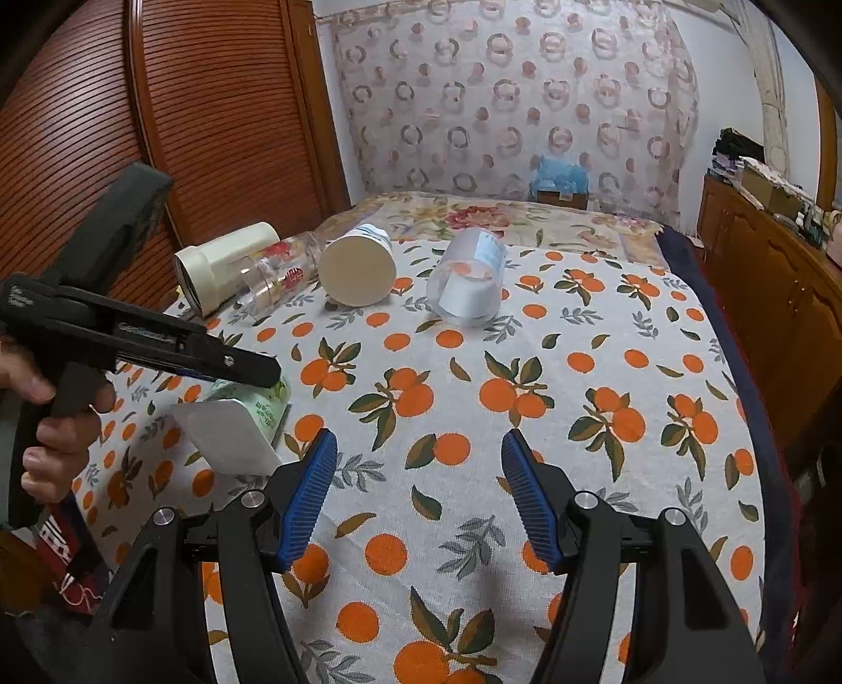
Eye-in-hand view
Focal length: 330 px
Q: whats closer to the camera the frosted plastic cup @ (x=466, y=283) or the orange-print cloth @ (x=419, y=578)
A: orange-print cloth
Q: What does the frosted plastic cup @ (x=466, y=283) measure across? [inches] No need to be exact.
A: 2
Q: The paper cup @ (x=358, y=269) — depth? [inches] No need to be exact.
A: 11
